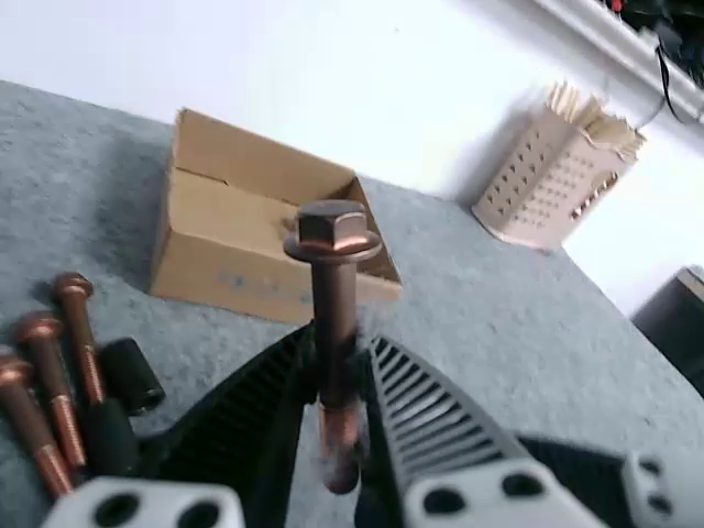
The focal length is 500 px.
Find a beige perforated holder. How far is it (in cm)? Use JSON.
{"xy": [547, 177], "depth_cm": 53.3}
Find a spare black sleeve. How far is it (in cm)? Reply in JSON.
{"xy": [133, 375], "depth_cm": 22.1}
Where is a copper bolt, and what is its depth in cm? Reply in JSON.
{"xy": [332, 233], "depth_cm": 10.0}
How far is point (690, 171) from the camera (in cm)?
69.2
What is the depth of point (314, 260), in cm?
10.3
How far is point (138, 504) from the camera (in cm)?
7.1
